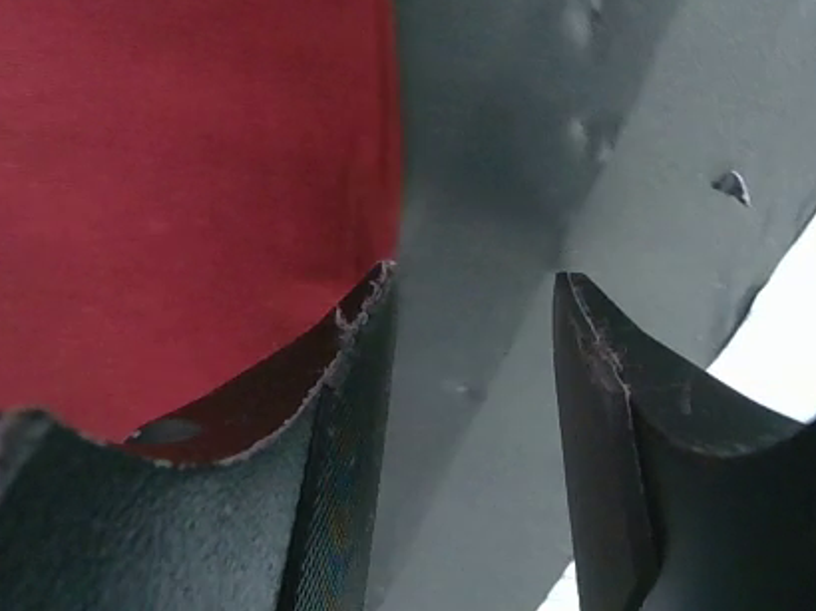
Report fingertip-to-maroon cloth at (130, 98) range. (in centimeters) Return JSON.
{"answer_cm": 7.1}
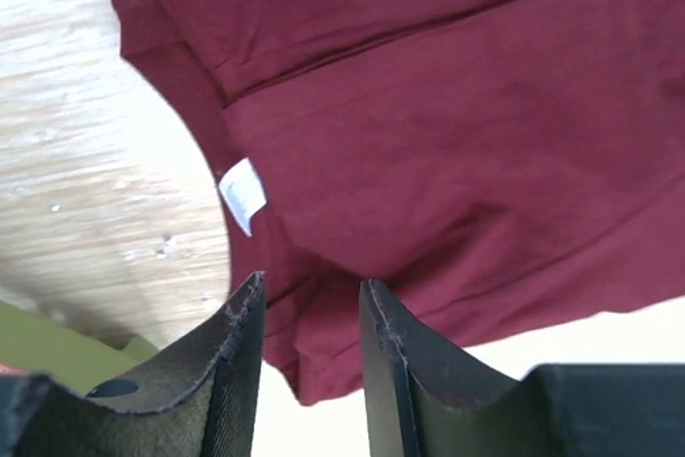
Report fingertip-to-maroon cloth at (487, 94) range. (in centimeters) Return JSON.
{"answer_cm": 14.6}
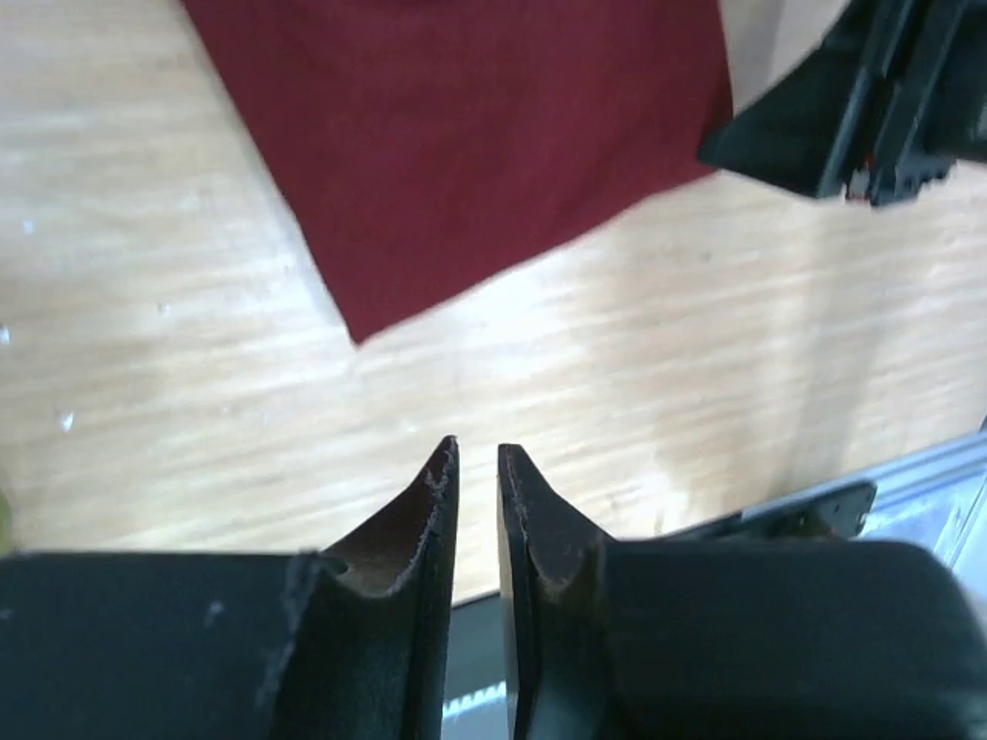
Report fingertip-to-maroon cloth at (443, 139) range. (in centimeters) Return JSON.
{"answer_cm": 18.9}
